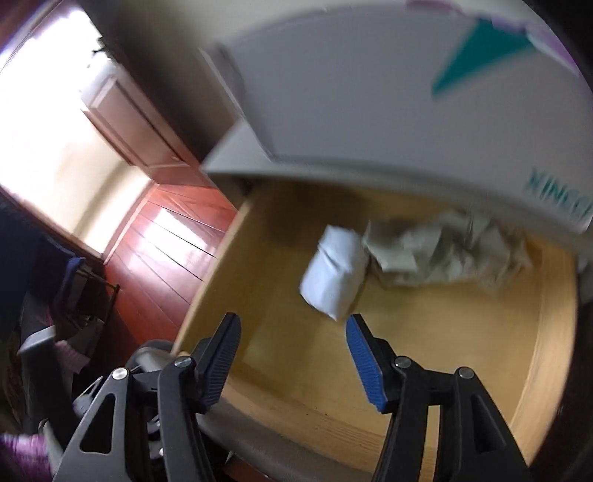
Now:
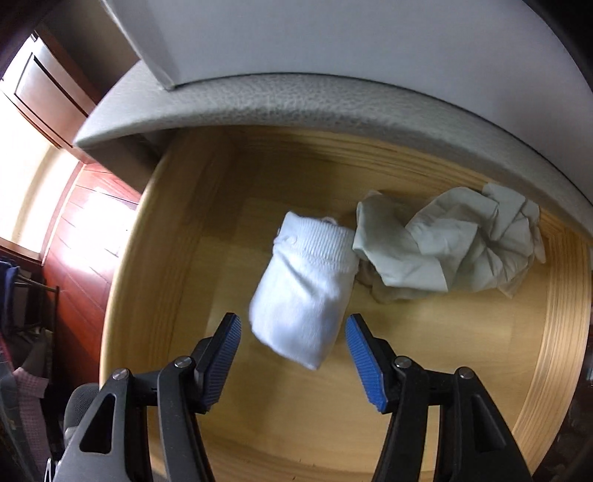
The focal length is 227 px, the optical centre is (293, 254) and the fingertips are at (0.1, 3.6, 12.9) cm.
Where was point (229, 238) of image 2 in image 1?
[293, 245]
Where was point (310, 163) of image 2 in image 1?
[348, 198]
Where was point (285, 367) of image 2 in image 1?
[317, 326]
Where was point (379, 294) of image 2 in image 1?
[384, 282]
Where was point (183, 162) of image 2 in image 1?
[268, 197]
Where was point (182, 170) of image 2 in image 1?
[267, 202]
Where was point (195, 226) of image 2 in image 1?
[270, 237]
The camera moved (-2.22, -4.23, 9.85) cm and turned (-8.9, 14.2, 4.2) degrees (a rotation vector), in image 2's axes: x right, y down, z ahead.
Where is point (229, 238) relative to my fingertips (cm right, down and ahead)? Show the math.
In image 1: (293, 245)
Lens distortion: small
Without the rotation = (293, 245) rotated by (8.9, -14.2, -4.2) degrees = (233, 210)
Parallax in y = 210 - 238 = -28 px
Pixels from centre = 210 - 254 = -44 px
Depth = (focal length * move down - pixels from centre * move ahead) / parallax = (227 * (-4.23) - (-44) * 9.85) / (-28) = (-960.21 - (-433.4)) / (-28) = -526.81 / (-28) = 18.8 cm
Right of the camera ~ -5.5 cm
Down from the camera ~ -1.4 cm
Offset = (right, down, depth) - fingertips = (-5.5, -1.4, 18.8) - (0.1, 3.6, 12.9) = (-5.6, -5.0, 5.9) cm
Would the fingertips close on that exact spot? no
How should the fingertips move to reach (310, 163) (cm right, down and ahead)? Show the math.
In image 1: (348, 198)
Lens distortion: too large to triangulate
Depth ~ 20.0 cm
Right of the camera ~ 1.5 cm
Down from the camera ~ -8.5 cm
Offset = (right, down, depth) - fingertips = (1.5, -8.5, 20.0) - (0.1, 3.6, 12.9) = (1.4, -12.1, 7.1) cm
Would the fingertips close on that exact spot? no
